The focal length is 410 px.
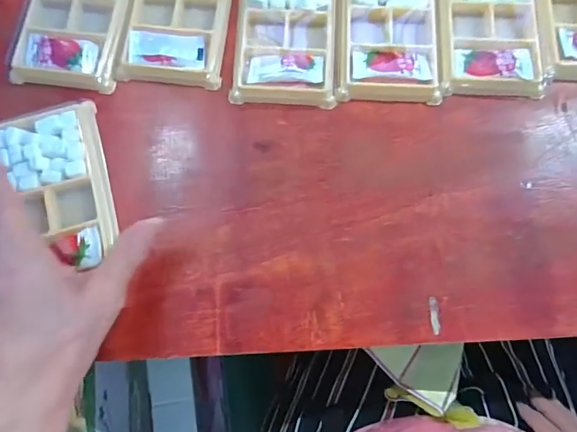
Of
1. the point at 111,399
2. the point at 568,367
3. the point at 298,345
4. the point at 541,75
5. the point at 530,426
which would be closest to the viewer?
the point at 298,345

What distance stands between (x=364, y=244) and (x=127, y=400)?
1.318 ft

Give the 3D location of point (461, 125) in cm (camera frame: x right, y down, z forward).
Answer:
(13.3, -7.0, 31.0)

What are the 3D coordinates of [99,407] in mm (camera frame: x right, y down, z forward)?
(-197, 199, 439)

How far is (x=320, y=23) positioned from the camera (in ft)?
1.044

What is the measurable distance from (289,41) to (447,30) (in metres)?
0.123

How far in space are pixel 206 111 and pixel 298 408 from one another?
32.1 cm

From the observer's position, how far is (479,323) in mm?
278

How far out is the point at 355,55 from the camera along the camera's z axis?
0.313 metres

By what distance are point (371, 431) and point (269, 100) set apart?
0.314m

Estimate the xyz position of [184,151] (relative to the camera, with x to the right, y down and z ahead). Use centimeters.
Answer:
(-7.9, -4.9, 31.2)

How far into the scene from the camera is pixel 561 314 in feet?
0.920

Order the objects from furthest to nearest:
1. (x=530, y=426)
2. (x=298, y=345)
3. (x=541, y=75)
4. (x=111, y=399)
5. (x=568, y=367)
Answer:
(x=568, y=367)
(x=111, y=399)
(x=530, y=426)
(x=541, y=75)
(x=298, y=345)

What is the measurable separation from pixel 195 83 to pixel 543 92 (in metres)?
0.269

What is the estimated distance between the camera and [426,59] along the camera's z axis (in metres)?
0.312

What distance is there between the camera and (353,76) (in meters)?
0.308

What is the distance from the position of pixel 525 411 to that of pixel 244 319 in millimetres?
302

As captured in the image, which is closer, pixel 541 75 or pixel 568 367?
pixel 541 75

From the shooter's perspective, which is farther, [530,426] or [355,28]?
[530,426]

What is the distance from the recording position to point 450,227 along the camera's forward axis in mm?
292

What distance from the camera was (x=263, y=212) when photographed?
0.978 feet

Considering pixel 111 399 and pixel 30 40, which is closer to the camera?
pixel 30 40

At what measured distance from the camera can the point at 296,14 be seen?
1.050ft
